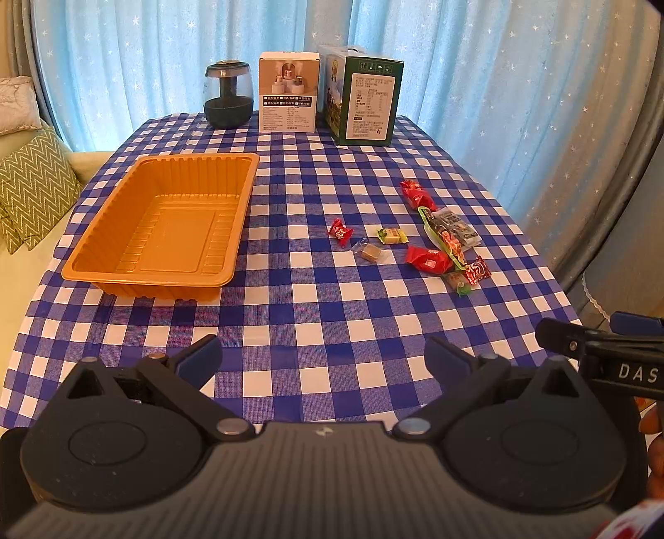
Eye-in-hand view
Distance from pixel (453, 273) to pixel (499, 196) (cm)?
85.7 cm
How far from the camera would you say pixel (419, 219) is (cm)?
48.3 cm
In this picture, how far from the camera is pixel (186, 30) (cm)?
73.0 cm
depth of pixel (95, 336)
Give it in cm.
28.2 cm
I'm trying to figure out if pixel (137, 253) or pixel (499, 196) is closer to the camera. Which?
pixel (137, 253)
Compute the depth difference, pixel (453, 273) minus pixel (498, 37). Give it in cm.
-25.2 cm
